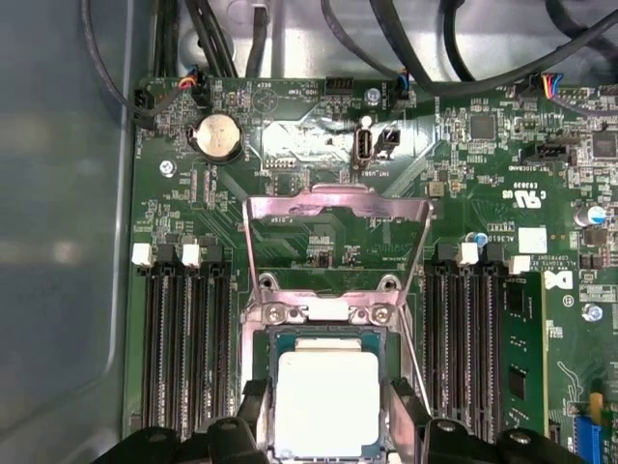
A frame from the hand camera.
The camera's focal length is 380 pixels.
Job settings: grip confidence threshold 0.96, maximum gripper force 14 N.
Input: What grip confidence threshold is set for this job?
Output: The grip confidence threshold is 0.96.
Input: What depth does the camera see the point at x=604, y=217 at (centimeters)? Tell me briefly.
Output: Around 16.8 cm.
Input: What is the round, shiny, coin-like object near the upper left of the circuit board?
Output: It is a coin cell battery.
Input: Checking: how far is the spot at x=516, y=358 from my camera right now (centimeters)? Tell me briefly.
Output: Maybe 15.6 cm.
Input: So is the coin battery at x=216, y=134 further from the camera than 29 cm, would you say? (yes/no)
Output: no
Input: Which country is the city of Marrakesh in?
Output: Marrakesh is in Morocco.
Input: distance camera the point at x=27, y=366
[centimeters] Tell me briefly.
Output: Depth: 11.4 cm.
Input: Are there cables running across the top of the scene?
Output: Yes, several dark cables run across the top.
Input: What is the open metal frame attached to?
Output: The open metal frame is attached to the green circuit board, around the processor socket.
